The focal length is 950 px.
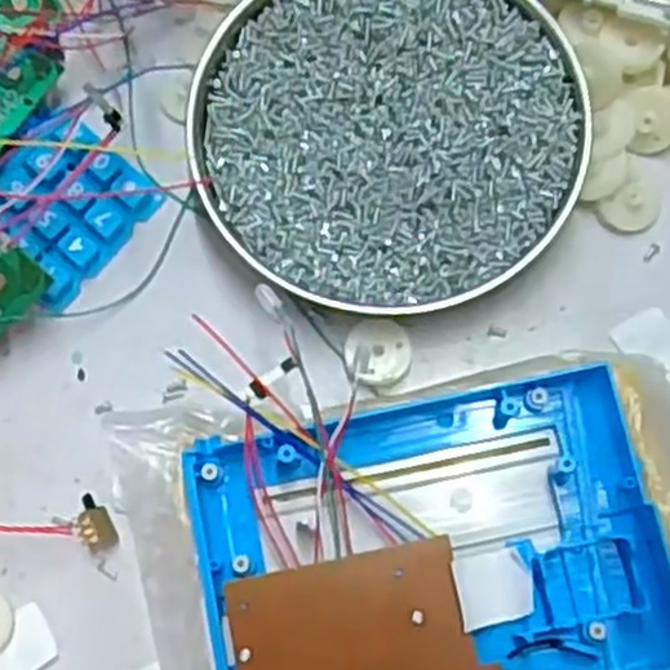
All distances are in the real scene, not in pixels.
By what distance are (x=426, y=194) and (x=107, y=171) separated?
115 millimetres

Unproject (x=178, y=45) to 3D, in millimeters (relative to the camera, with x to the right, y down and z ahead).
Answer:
(-61, -112, 370)

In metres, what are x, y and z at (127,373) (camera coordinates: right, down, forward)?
(-0.073, 0.014, 0.336)

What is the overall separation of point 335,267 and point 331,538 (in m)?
0.098

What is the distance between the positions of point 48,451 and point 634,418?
0.643 feet

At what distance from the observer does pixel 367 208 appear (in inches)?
13.35

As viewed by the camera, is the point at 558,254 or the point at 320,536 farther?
the point at 558,254

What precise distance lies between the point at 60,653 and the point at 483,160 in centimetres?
21.9

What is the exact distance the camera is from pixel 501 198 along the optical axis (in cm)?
32.7

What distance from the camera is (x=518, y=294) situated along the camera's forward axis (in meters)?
0.338

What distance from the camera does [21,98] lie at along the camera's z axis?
33.8 cm

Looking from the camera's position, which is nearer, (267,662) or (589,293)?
(267,662)

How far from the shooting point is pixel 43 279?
0.323m

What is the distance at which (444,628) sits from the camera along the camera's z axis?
0.891 feet

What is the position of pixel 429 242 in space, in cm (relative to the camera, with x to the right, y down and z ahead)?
(3.3, -3.2, 33.1)

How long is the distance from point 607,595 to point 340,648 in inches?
3.15

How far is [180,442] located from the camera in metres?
0.296

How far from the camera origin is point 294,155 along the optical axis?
0.344m

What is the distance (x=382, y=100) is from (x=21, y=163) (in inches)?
5.10

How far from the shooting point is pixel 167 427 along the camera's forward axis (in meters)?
0.300
